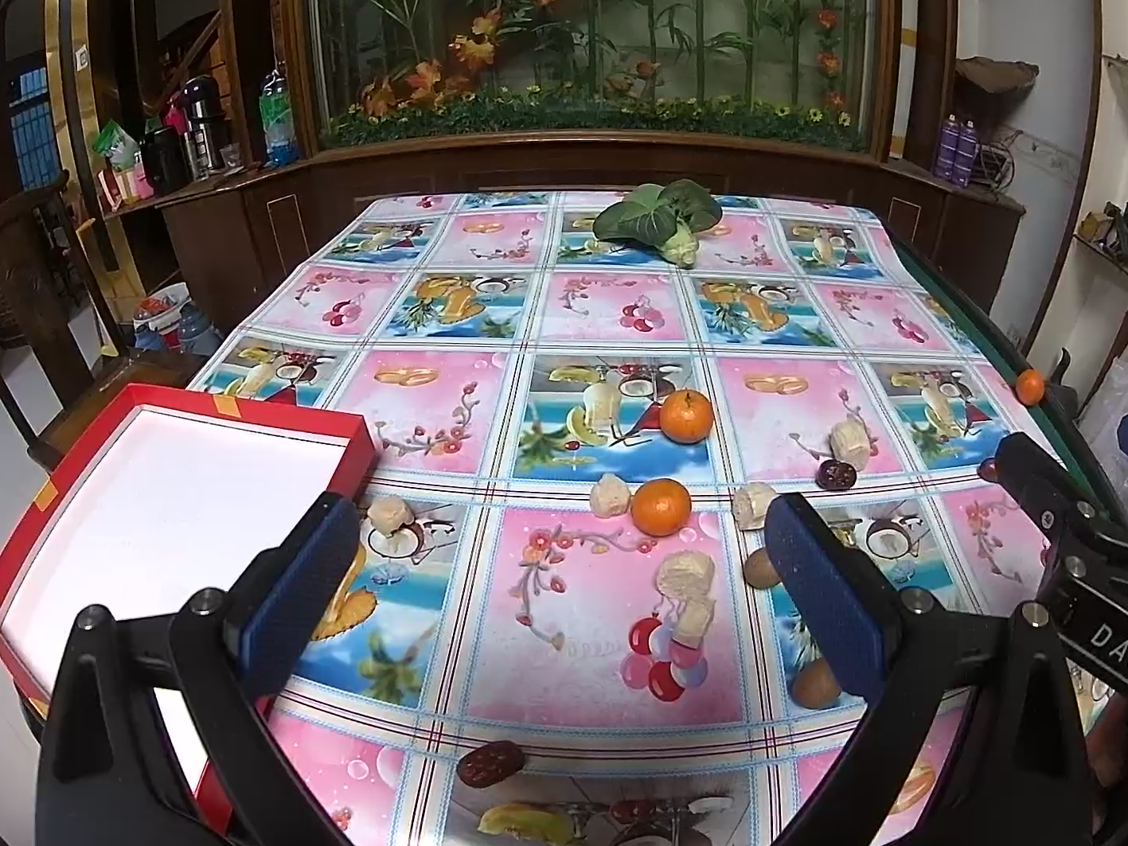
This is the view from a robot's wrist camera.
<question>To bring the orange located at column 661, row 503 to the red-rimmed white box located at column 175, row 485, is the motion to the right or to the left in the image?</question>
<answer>left</answer>
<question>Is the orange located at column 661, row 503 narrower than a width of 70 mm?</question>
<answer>yes</answer>
